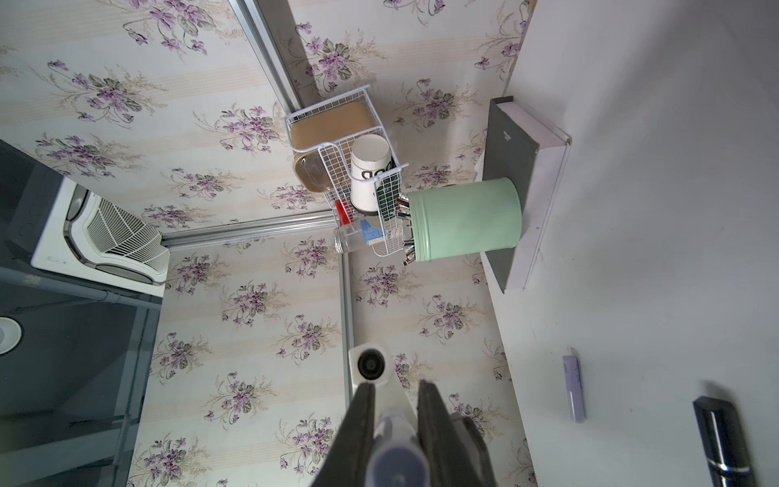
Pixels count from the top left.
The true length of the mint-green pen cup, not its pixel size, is 15.7 cm.
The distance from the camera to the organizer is 45.3 cm.
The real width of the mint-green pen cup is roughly 9.7 cm.
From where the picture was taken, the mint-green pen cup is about 39.3 cm away.
